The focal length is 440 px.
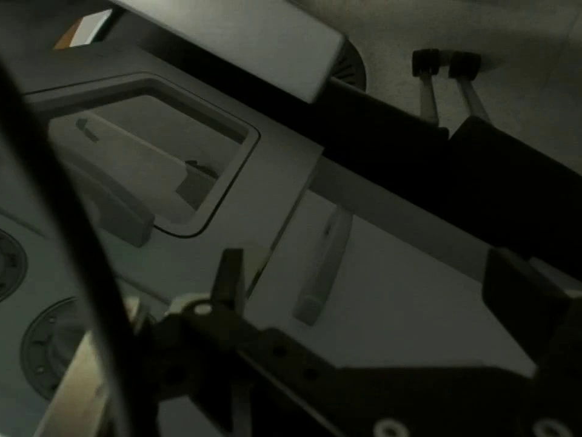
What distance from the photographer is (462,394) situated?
8.8 centimetres

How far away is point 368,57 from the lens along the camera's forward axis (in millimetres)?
928

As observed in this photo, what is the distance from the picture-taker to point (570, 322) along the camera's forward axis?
107 mm

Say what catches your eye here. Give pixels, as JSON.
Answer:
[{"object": "handle", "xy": [324, 266]}]

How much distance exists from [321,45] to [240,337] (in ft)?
0.909

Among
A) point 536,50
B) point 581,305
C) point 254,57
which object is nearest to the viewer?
point 581,305

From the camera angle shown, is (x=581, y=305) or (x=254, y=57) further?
(x=254, y=57)

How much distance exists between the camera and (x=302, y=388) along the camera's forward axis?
0.081 m

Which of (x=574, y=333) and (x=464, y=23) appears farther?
(x=464, y=23)

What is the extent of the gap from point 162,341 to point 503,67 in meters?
0.941

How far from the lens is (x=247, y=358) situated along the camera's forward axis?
0.292 feet

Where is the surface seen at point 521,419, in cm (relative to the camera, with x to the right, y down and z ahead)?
(3.7, 3.2, 7.2)

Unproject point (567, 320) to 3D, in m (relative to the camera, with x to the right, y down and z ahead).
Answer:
(0.068, 0.025, 0.110)

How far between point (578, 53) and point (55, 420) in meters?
1.007

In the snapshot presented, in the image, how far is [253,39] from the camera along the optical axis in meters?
0.338

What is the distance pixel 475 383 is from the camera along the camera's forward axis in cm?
9.1

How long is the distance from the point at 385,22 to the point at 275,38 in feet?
2.124

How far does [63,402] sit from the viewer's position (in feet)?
0.272
